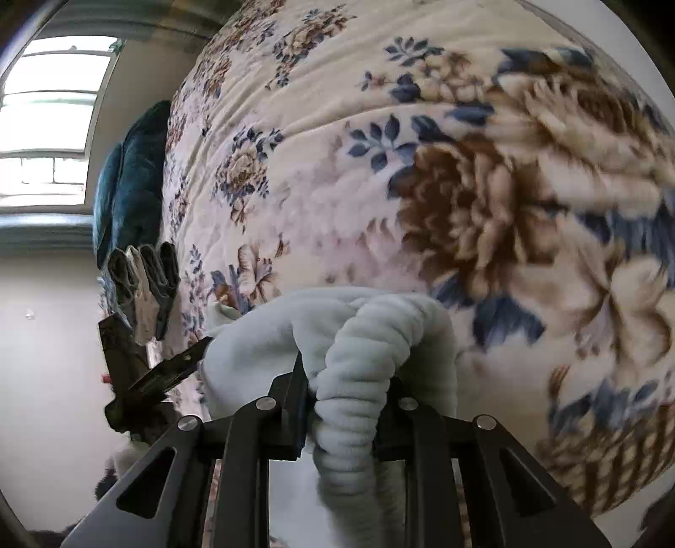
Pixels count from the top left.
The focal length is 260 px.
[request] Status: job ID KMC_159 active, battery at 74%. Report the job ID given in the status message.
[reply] KMC_159
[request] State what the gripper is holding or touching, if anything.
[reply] The gripper is holding a pale, soft piece of fabric bunched between its jaws.
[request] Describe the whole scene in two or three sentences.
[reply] A black gripper is over a bed with a cream cover printed with large brown, beige and blue flowers, and a pale, soft fabric item is at its jaws. Farther back are a row of folded or rolled fabric items, something dark teal that looks like cushions, and another dark mechanical device at the left. A bright window with curtain fabric around it is in the upper left, and the view is tilted sideways.
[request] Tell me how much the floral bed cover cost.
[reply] Can't tell its price from a photo.
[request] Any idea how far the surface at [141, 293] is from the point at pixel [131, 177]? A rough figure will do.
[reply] About 635 mm
